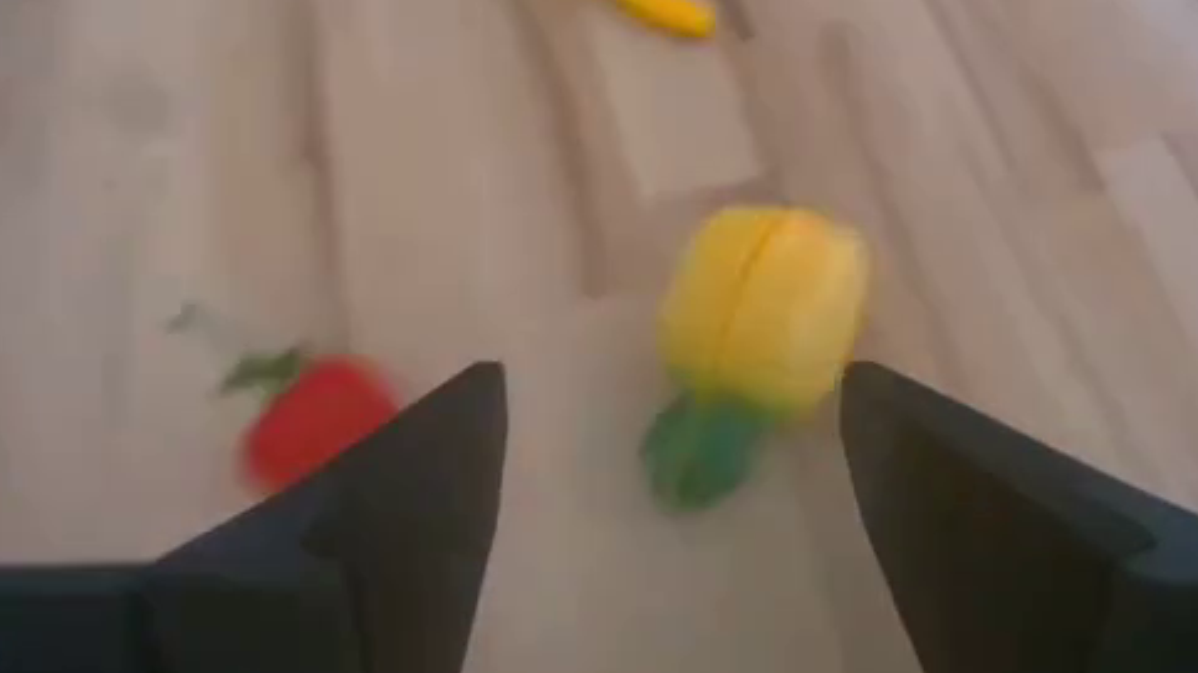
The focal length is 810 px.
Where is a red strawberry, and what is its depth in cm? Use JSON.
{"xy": [327, 392], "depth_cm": 20.0}
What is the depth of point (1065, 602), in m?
0.063
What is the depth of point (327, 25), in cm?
29.0
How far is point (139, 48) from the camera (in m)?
0.292
